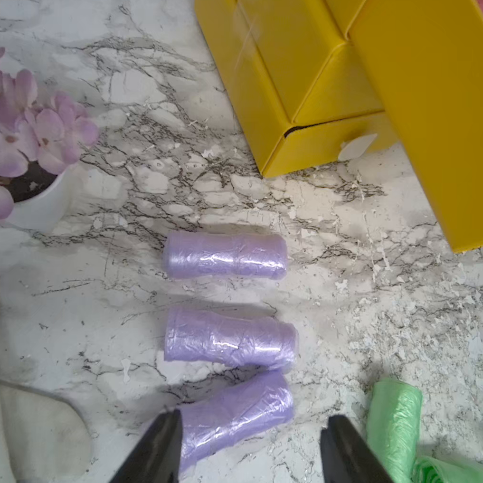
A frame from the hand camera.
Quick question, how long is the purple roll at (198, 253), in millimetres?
100
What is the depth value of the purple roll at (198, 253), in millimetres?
249
